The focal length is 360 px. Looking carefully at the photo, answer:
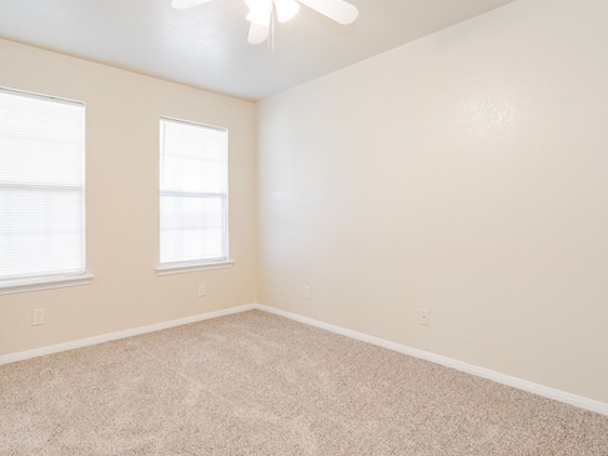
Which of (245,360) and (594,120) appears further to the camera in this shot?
(245,360)

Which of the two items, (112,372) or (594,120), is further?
(112,372)

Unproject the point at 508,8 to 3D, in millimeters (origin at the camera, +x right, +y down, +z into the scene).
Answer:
(1300, -1409, 2375)

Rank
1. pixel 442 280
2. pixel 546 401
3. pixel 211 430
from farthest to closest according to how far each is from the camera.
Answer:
pixel 442 280 → pixel 546 401 → pixel 211 430

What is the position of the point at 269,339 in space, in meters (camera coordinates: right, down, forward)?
(-0.32, 0.99, 3.29)

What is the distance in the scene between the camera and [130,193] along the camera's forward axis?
327 centimetres

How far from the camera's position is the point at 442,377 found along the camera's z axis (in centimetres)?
259

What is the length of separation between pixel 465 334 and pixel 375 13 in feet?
7.52

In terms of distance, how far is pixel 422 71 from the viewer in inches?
111

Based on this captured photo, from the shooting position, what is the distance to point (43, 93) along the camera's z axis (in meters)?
2.73

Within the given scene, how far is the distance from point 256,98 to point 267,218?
1.38 metres

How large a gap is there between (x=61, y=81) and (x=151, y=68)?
737mm

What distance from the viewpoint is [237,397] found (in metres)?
2.24

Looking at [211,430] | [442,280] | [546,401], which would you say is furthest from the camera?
[442,280]

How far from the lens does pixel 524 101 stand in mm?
2353

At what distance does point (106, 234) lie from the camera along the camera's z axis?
10.3 feet

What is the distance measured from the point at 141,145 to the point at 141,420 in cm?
237

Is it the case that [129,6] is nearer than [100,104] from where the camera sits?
Yes

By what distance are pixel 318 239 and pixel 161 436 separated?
221cm

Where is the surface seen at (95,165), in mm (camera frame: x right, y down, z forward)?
(-1832, -548, 3042)

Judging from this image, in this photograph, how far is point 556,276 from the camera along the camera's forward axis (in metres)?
2.30

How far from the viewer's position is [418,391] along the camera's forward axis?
2.38m

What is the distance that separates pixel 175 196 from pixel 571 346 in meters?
3.34
